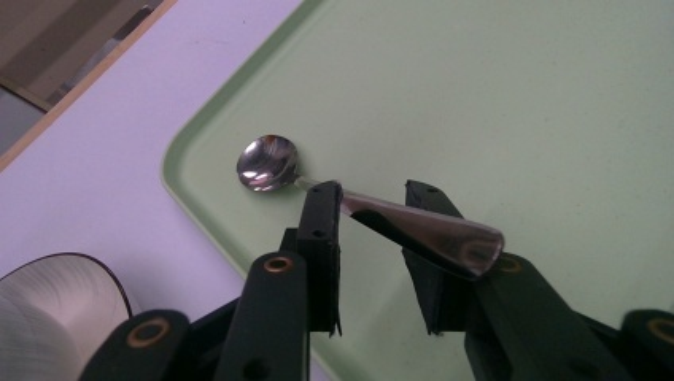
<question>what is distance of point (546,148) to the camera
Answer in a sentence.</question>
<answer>From the viewpoint of this photo, point (546,148) is 15 centimeters away.</answer>
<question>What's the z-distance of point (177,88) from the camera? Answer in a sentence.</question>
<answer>The estimated depth of point (177,88) from the camera is 29 centimeters.</answer>
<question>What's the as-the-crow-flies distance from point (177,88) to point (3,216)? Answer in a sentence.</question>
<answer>The actual distance between point (177,88) and point (3,216) is close to 19 centimeters.</answer>
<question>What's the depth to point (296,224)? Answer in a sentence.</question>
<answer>The estimated depth of point (296,224) from the camera is 18 centimeters.</answer>
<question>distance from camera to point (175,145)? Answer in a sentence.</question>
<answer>The distance between the lens and point (175,145) is 23 centimeters.</answer>
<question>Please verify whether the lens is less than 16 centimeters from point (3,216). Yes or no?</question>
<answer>No.</answer>
